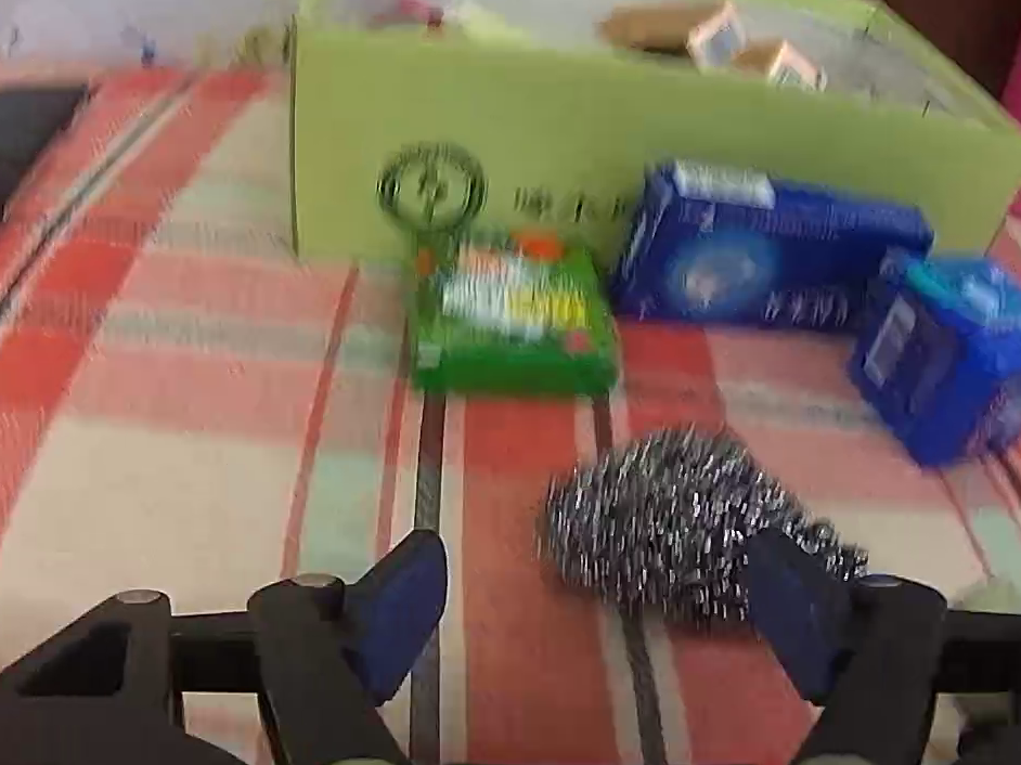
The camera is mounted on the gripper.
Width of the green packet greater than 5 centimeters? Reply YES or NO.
YES

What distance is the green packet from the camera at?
24.1 centimeters

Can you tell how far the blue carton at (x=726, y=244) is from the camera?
26.2 centimeters

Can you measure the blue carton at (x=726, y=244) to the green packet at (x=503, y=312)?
7.7 centimeters

